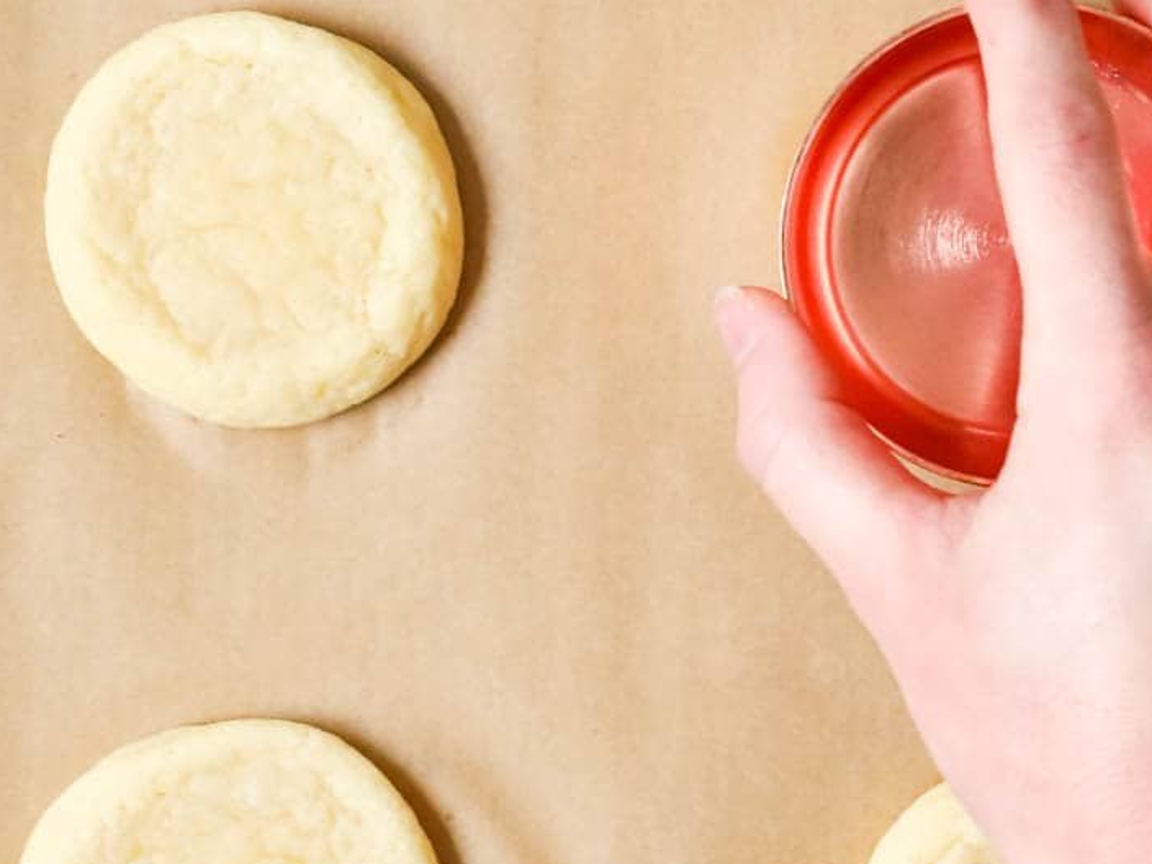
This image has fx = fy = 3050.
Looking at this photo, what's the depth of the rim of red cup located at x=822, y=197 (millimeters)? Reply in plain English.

From the lens, the rim of red cup located at x=822, y=197 is about 482 millimeters away.

